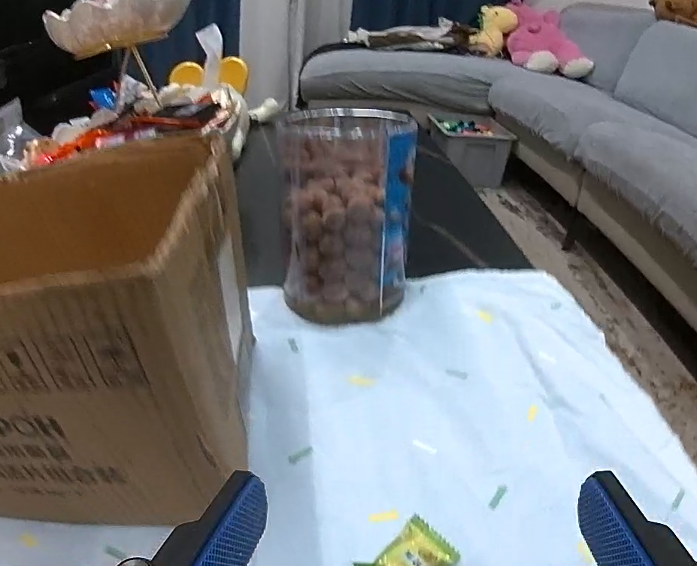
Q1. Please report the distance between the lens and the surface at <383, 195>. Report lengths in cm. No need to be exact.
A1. Looks like 30 cm.

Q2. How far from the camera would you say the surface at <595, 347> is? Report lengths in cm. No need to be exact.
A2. Somewhere near 31 cm.

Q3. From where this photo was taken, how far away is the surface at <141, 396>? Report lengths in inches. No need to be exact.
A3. I'd say 6 in.

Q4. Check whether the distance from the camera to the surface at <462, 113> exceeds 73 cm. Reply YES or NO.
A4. YES

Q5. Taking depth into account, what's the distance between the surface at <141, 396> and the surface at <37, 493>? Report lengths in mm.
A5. Straight line: 114 mm.

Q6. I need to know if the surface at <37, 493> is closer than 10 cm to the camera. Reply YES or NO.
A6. NO

